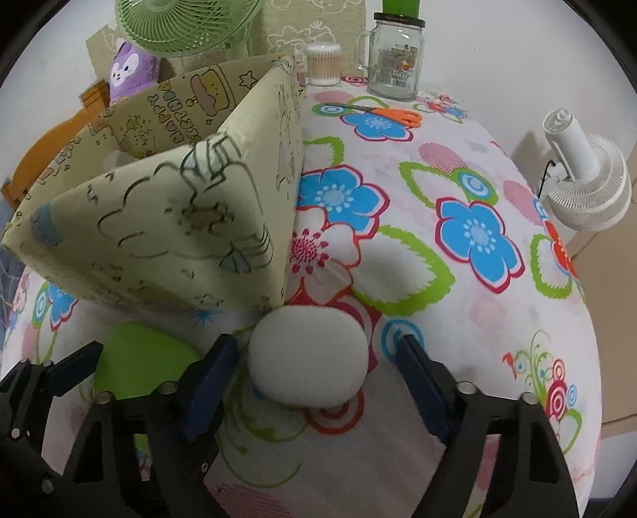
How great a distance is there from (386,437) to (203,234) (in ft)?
0.380

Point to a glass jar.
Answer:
[393,60]

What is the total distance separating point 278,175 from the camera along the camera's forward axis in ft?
0.312

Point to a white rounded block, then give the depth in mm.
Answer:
(308, 354), 101 mm

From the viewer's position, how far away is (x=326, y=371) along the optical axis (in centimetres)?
9.7

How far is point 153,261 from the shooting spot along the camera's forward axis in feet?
0.258

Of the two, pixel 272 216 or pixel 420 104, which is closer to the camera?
pixel 272 216

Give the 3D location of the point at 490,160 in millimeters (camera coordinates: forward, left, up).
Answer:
(206, -197, 127)

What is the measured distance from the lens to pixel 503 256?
0.466 ft

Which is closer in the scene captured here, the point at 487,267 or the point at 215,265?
the point at 215,265

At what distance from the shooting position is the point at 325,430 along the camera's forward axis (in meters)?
0.099

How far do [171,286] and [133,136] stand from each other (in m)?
0.183

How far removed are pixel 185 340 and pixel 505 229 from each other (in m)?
0.242

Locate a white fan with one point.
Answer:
(585, 186)

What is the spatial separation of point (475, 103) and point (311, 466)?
2.136 ft

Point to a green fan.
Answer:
[186,24]

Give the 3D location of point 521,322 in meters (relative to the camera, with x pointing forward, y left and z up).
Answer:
(0.117, -0.134, -0.033)

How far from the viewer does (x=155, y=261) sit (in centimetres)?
7.8

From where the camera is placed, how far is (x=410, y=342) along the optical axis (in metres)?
0.101

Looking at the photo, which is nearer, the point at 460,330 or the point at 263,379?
the point at 263,379

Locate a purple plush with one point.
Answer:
(127,67)

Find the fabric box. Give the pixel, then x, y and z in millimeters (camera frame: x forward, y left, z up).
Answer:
(167, 224), at (62, 44, 14)

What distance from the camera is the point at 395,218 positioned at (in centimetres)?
16.1
